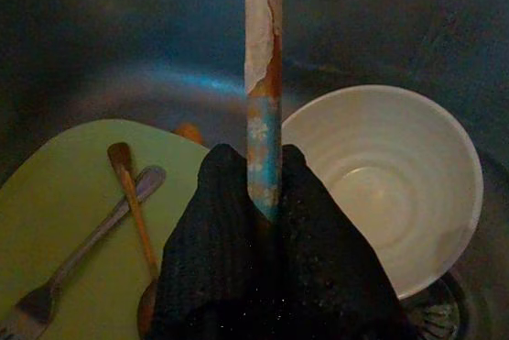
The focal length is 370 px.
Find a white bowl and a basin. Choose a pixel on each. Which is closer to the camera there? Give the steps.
White bowl: at (395, 159), depth ≈ 27.0 cm
Basin: at (68, 25), depth ≈ 30.5 cm
Compare the depths: 27.0 < 30.5
Answer: white bowl
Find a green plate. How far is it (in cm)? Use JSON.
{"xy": [63, 190], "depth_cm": 29.4}
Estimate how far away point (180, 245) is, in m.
0.064
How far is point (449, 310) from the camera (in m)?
0.293
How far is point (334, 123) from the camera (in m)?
0.296
